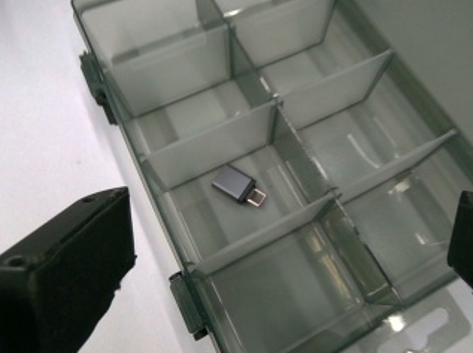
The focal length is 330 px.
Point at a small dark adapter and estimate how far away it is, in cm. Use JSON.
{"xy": [235, 183], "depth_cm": 16.5}
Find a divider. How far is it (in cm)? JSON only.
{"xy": [312, 103], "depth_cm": 16.3}
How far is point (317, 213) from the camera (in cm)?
15.1
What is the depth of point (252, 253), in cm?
16.0
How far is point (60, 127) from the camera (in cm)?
18.3
